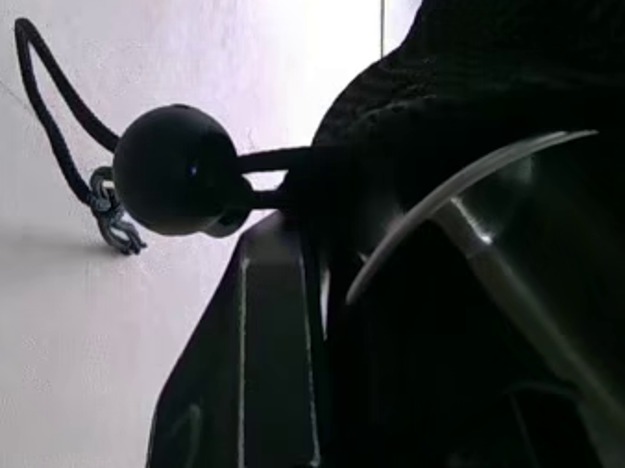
Out of the spot at column 135, row 287 and the round black toggle at pixel column 172, row 171, the one further from the camera is the spot at column 135, row 287.
In this image, the depth of the spot at column 187, row 387 is roughly 6.5 centimetres.
Relative to the camera, the spot at column 122, row 293 is deeper than the spot at column 143, row 169 by 6.8 centimetres.
